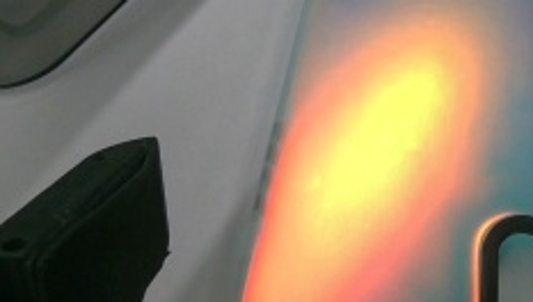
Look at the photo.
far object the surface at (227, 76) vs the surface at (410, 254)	surface at (227, 76)
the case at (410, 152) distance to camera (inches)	4.8
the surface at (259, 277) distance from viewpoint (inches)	4.6
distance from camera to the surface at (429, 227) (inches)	4.5
